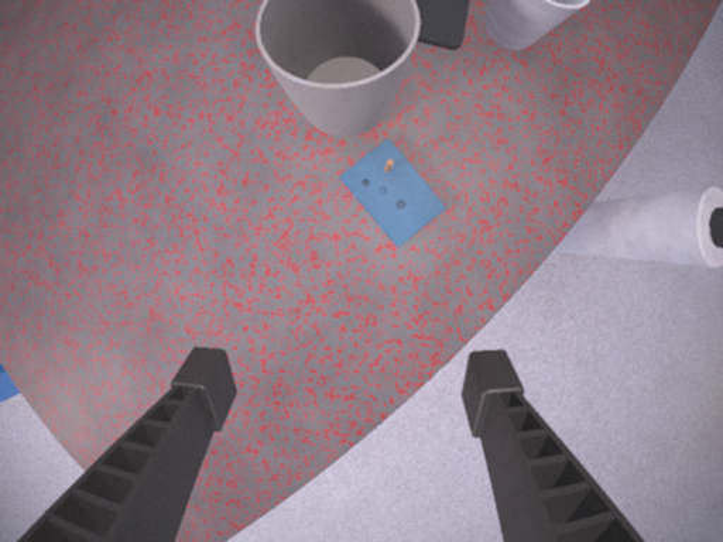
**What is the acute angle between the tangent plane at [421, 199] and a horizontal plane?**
0°

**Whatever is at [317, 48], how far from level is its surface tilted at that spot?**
84°

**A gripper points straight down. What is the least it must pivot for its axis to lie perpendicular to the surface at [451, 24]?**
0°

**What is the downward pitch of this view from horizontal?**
85°

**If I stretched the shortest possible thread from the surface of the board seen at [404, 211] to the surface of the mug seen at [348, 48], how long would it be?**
1.4 centimetres

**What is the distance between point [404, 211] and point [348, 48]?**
14.0 centimetres

